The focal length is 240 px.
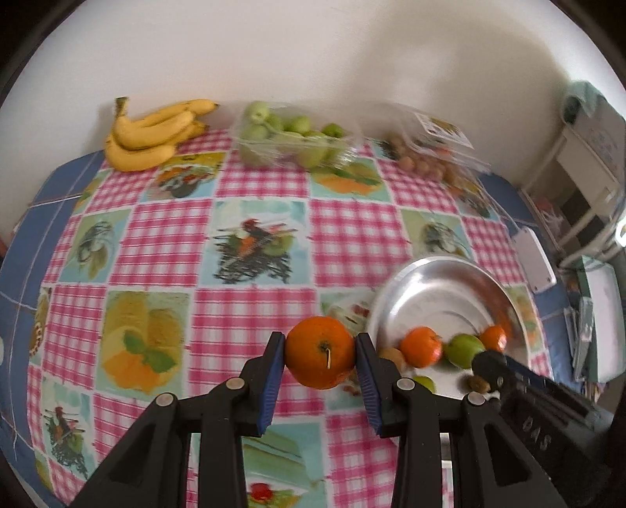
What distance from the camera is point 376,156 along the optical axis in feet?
1.261

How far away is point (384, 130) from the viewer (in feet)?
1.331

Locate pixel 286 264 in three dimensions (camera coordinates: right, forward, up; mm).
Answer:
(-32, 254, 11)

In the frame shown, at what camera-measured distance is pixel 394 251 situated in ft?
0.928

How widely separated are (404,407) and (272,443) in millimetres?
160

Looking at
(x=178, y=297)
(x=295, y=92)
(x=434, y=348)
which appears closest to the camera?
(x=434, y=348)

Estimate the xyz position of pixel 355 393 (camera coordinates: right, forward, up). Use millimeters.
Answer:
(36, 200, -110)

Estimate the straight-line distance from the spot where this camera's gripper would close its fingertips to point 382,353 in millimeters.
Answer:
104

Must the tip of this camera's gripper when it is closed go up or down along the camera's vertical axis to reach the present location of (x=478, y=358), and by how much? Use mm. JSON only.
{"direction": "down", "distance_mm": 28}

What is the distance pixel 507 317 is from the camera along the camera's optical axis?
239 millimetres

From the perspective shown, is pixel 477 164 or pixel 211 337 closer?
pixel 211 337

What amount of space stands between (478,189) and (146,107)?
69.3cm

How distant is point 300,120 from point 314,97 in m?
0.070

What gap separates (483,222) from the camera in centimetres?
34.6

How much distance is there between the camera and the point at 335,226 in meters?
0.286

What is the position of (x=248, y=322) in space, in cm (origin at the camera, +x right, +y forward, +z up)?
(-6.5, 21.8, -4.6)

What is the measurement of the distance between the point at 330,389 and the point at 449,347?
4.98 inches

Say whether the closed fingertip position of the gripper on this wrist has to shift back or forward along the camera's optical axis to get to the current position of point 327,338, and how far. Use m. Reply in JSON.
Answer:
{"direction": "back", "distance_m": 0.024}

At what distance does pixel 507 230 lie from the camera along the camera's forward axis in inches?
14.00

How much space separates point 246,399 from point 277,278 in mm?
179

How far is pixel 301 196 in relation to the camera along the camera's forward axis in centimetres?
30.1

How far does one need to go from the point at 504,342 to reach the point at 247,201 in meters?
0.362

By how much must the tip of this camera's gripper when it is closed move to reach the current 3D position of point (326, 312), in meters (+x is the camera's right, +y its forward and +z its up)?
(0.009, 0.104, -0.003)

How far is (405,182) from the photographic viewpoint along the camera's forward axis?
356 millimetres

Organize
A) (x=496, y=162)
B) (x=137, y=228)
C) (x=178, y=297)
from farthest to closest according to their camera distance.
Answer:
(x=496, y=162) > (x=137, y=228) > (x=178, y=297)

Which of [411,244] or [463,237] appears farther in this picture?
[463,237]

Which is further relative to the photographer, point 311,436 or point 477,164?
point 477,164
